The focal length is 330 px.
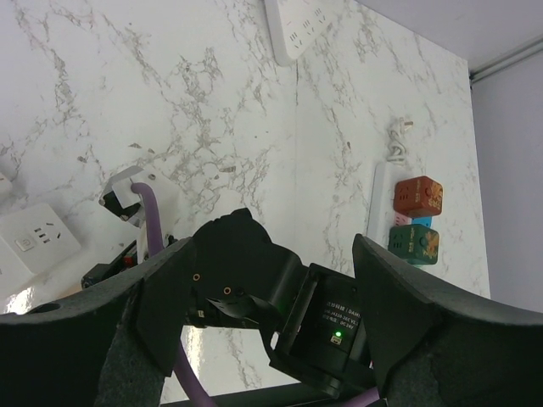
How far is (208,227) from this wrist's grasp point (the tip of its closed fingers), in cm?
7.5

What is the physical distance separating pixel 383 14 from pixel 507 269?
0.65 metres

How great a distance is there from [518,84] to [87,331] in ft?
3.36

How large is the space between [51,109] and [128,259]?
242mm

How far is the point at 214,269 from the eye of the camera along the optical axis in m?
0.20

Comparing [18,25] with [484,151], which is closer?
[18,25]

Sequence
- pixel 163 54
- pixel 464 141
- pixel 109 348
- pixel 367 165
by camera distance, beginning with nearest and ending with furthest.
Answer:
pixel 109 348, pixel 163 54, pixel 367 165, pixel 464 141

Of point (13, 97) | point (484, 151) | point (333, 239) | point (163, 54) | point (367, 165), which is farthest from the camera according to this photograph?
point (484, 151)

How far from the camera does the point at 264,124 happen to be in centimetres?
51.9

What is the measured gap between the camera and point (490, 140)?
2.774 feet

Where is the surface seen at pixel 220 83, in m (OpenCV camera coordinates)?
(-0.084, -0.181, 0.493)

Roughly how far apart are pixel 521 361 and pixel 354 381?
187mm

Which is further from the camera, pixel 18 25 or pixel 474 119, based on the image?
pixel 474 119

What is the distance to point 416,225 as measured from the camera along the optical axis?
0.53m

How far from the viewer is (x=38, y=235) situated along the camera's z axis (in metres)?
0.30

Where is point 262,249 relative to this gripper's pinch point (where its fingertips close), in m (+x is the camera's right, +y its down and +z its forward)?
(-0.007, 0.008, 0.050)

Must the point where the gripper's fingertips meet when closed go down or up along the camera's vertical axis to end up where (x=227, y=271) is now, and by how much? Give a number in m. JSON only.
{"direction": "down", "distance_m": 0.020}

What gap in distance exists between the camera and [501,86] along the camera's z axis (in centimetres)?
83.9

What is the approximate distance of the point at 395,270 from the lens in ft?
0.34

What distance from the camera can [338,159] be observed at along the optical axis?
581mm

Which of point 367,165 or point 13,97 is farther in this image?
point 367,165

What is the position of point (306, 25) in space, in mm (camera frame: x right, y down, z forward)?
(50, -299, 549)

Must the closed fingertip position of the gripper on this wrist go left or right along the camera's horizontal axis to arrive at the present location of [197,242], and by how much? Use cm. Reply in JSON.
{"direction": "left", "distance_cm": 4.8}

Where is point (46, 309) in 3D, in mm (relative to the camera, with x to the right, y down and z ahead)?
(-52, 24, 75)

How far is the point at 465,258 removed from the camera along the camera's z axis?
713mm

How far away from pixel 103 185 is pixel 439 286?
39.7cm

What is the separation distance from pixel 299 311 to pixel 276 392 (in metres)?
0.29
